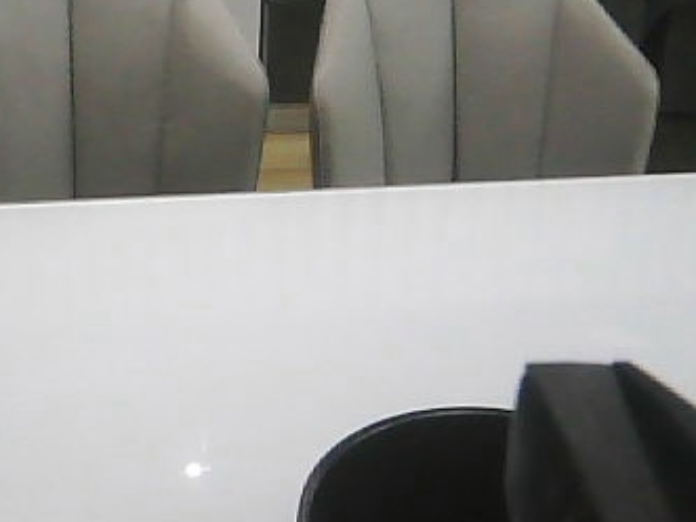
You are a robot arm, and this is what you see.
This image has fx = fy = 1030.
[INFO] point (x=528, y=184) compared to point (x=123, y=150), nearer: point (x=528, y=184)
[INFO] distance from point (x=402, y=76) to point (x=148, y=417): 33.5 inches
[INFO] depth reading for point (x=284, y=413): 24.0 inches
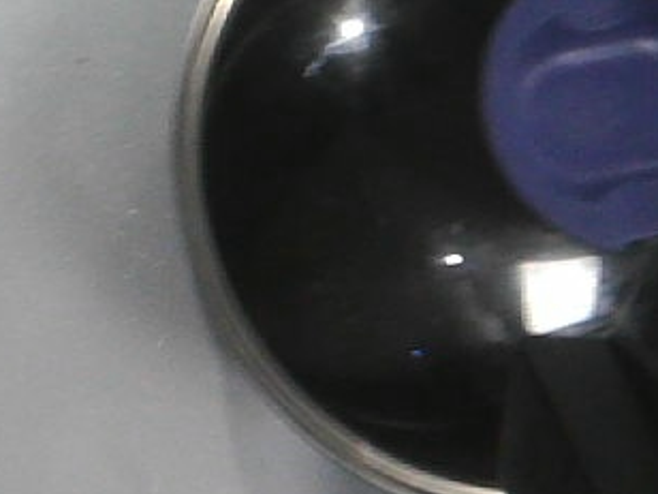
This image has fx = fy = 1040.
[INFO] point (x=30, y=165) compared to point (x=609, y=112), nearer: point (x=609, y=112)
[INFO] distance from point (x=30, y=165) to point (x=159, y=60): 2.0 inches
[INFO] depth reading for point (x=48, y=488): 12.2 inches
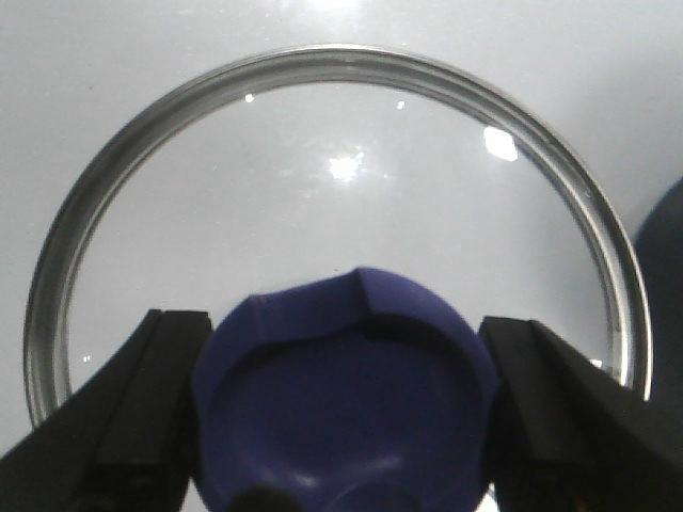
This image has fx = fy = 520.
[INFO] point (x=223, y=50) compared to point (x=429, y=424), nearer: point (x=429, y=424)
[INFO] distance from point (x=479, y=449) to point (x=279, y=181): 7.2 inches
[INFO] depth reading for point (x=88, y=86): 10.1 inches
